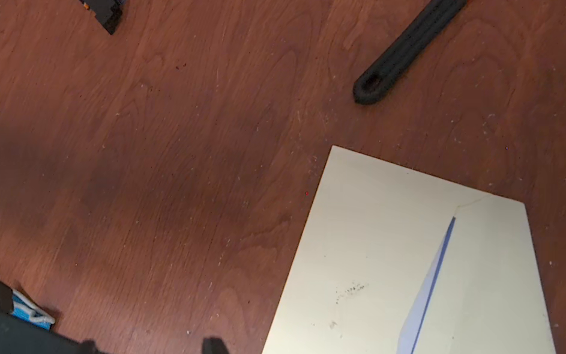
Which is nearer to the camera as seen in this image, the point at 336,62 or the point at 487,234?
the point at 487,234

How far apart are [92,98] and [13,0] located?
0.215 m

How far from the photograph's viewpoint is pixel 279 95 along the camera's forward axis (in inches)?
15.32

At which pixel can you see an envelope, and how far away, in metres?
(346, 342), 0.346 metres

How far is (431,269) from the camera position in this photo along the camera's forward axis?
1.150ft

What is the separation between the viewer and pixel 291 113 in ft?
1.261

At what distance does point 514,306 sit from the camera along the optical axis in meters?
0.342

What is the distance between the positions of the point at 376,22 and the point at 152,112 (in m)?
0.223

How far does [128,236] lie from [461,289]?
26.7 cm

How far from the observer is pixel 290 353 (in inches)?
13.69

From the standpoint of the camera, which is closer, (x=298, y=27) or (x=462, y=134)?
(x=462, y=134)

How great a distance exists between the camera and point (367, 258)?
0.356 metres

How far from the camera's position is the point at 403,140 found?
14.61 inches

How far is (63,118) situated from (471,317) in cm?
40.1

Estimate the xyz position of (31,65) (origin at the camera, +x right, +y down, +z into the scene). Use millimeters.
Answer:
(-309, -130, 433)

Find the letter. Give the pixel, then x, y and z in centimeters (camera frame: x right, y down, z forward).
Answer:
(421, 317), at (8.9, 9.1, 34.5)

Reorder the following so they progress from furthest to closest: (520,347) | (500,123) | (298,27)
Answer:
1. (298,27)
2. (500,123)
3. (520,347)

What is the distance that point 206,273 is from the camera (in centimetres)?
36.5

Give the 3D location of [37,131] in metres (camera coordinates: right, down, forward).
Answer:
(-0.283, -0.047, 0.413)
